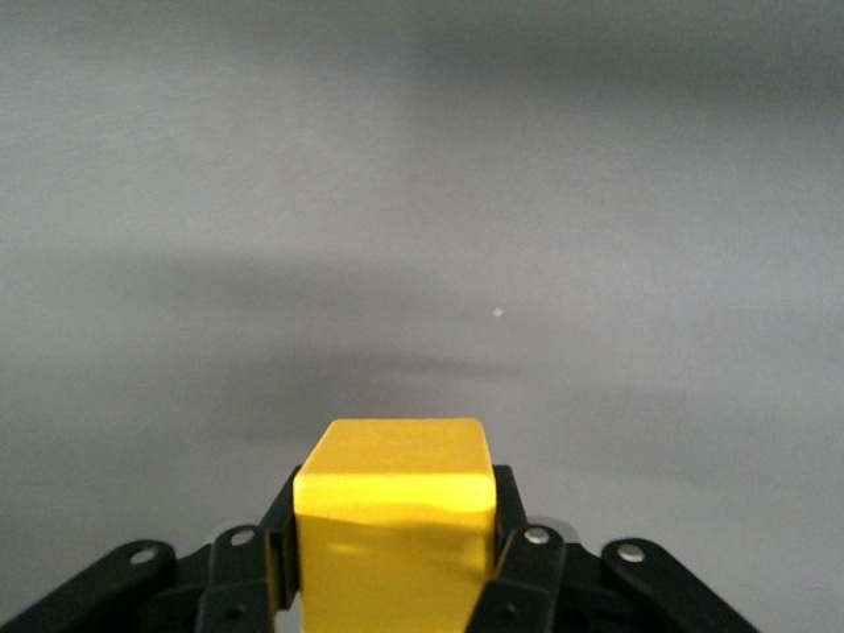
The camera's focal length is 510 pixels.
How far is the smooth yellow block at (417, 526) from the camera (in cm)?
12.0
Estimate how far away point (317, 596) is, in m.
0.119
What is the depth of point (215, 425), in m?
0.317
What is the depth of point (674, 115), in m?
0.263
